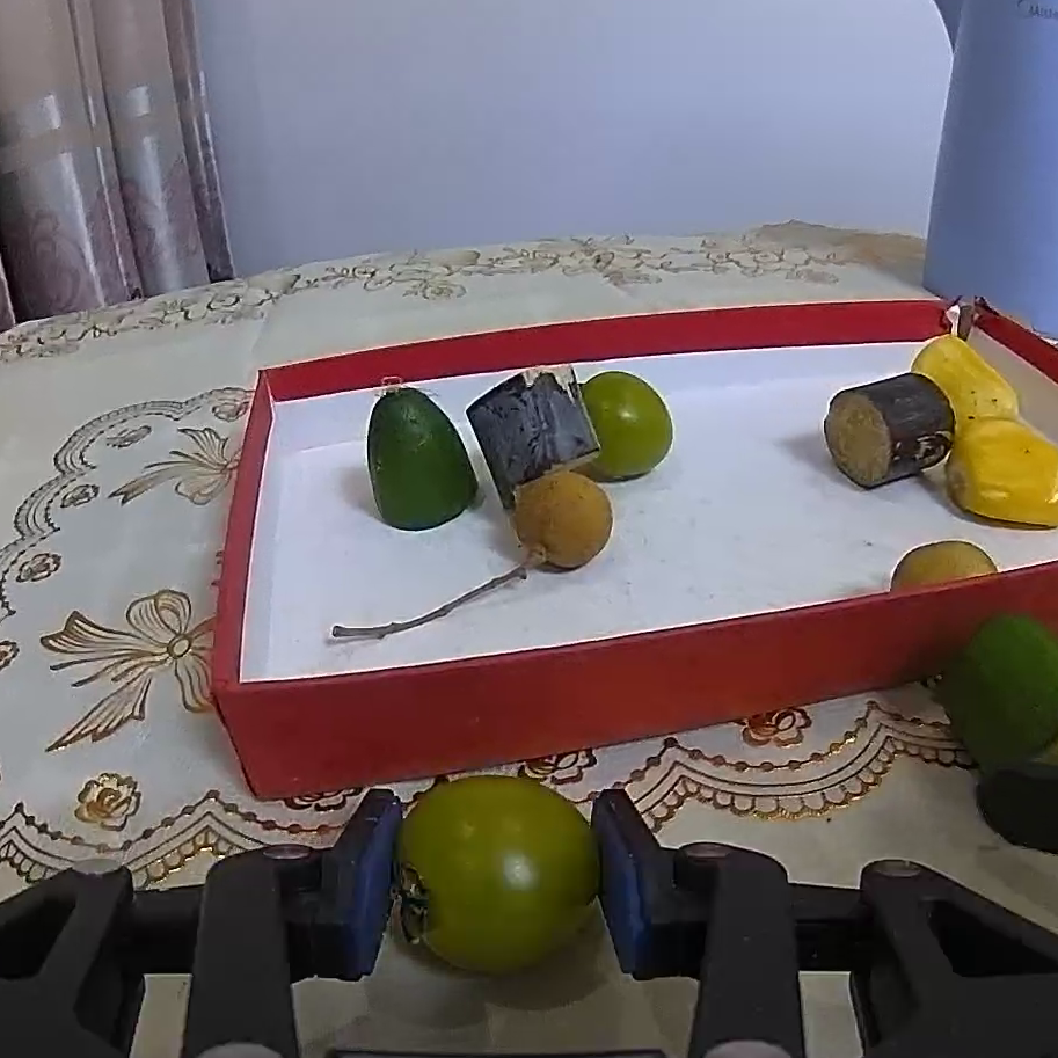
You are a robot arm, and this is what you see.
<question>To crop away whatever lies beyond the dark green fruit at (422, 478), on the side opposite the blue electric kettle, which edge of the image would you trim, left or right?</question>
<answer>left</answer>
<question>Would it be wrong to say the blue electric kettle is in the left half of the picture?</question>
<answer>yes</answer>
